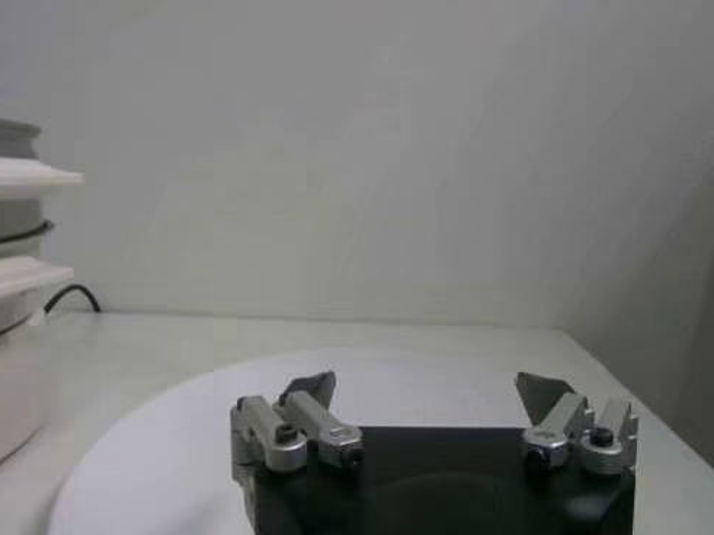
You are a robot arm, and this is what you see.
What's the depth to the surface at column 649, row 295, in m? Number only.
0.617
Which one is closer to the lens, the surface at column 484, row 291 or the surface at column 39, row 431, in this image?
surface at column 39, row 431
What's the depth to the surface at column 342, row 73, in m? Number only.
0.584
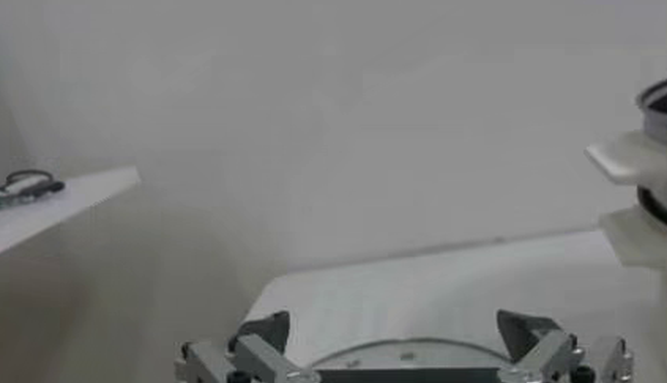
What's the depth to the surface at column 517, row 122, in m? Number only.
0.663
Which one is closer to the lens, the surface at column 644, row 141 or the surface at column 478, row 147, in this image?
surface at column 644, row 141
What's the depth to the surface at column 166, row 16, in m? Number only.
0.710
